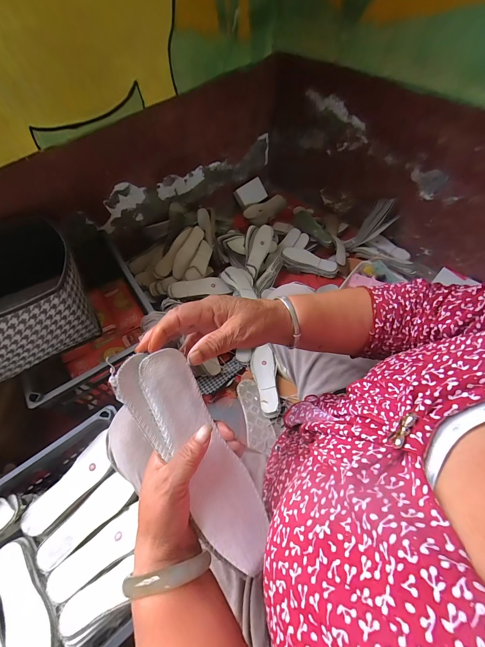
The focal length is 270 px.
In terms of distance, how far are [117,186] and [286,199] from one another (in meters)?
0.796

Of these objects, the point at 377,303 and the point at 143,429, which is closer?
the point at 143,429

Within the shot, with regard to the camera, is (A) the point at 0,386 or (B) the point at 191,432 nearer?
(B) the point at 191,432

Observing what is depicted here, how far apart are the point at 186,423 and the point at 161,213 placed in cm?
108.4

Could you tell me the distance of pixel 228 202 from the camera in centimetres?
135.2

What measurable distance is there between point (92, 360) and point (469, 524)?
3.126 ft

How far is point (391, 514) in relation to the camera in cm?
15.7

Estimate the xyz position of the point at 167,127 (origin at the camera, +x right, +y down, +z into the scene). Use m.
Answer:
(-0.267, -0.697, 0.975)

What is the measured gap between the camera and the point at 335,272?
1.076 meters

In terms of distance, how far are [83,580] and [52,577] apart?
0.062 m

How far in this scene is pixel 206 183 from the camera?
4.168ft

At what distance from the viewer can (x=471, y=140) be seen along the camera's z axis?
76.1cm

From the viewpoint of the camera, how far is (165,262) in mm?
1047

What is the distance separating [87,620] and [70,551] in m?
0.113

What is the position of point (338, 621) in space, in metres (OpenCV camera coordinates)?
(0.054, 0.169, 0.152)

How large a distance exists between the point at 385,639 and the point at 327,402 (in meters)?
0.191

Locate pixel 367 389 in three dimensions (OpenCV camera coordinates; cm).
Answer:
(12.4, 6.5, 26.7)

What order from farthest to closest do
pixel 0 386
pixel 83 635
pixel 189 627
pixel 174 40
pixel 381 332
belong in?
1. pixel 174 40
2. pixel 0 386
3. pixel 83 635
4. pixel 381 332
5. pixel 189 627

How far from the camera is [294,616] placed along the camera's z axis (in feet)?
0.588

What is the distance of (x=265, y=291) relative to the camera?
0.966 m

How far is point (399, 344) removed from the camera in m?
0.328

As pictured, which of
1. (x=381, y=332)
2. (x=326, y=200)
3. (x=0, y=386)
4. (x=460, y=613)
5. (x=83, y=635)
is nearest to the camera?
(x=460, y=613)

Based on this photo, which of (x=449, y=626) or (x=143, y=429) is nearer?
(x=449, y=626)
